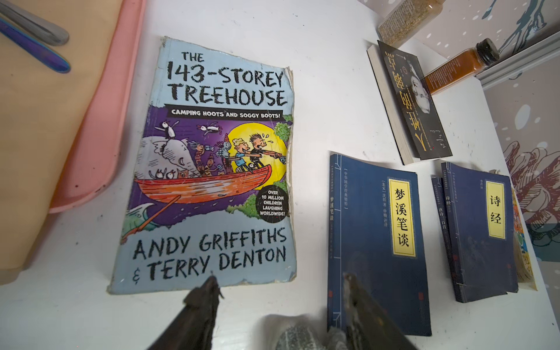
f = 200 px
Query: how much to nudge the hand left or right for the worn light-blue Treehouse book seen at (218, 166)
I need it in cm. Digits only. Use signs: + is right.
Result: -5.6
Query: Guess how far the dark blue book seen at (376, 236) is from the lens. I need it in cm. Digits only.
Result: 24.9
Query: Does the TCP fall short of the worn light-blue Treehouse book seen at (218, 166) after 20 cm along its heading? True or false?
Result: false
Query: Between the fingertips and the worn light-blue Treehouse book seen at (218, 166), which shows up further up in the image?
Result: the worn light-blue Treehouse book seen at (218, 166)
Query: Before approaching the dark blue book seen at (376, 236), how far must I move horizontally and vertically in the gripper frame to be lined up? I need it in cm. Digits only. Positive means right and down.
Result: [12.4, 9.3]
